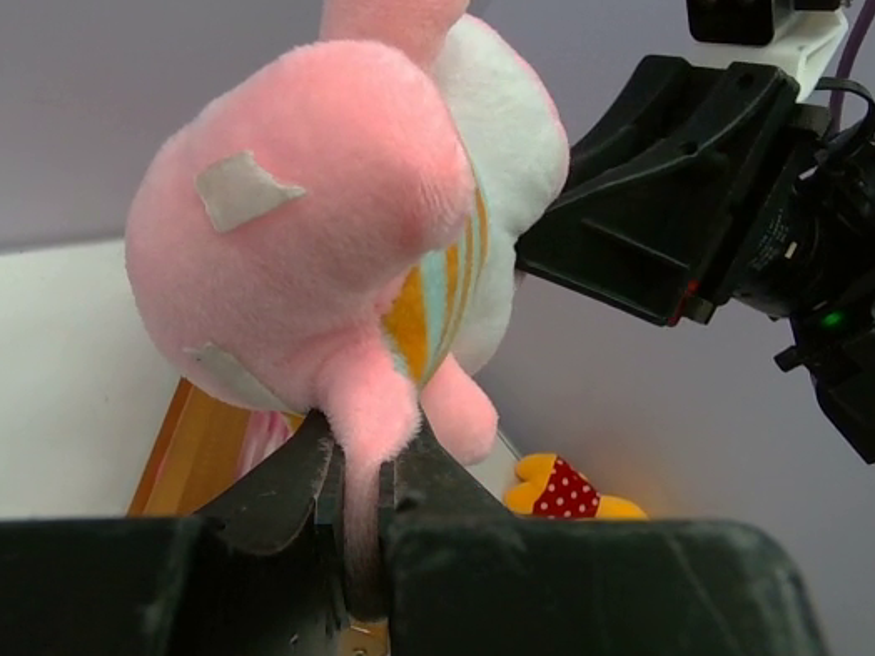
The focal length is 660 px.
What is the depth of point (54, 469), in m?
0.550
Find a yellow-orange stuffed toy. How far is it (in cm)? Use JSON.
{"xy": [551, 491], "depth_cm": 78.6}
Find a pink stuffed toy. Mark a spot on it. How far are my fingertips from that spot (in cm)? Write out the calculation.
Where the fingertips would meet: at (373, 397), depth ≈ 14.9 cm
Pink stuffed toy: at (324, 229), depth ≈ 11.0 cm
Forward = object depth − fingertip depth = 11.0 − 14.9 = -3.9 cm
Right of the fingertips ≈ -0.7 cm
Down from the fingertips ≈ -3.3 cm
Distance = √(forward² + right² + down²) = √((-3.9)² + (-0.7)² + (-3.3)²) = 5.2 cm
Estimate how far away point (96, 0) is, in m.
0.523
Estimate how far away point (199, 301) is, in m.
0.124
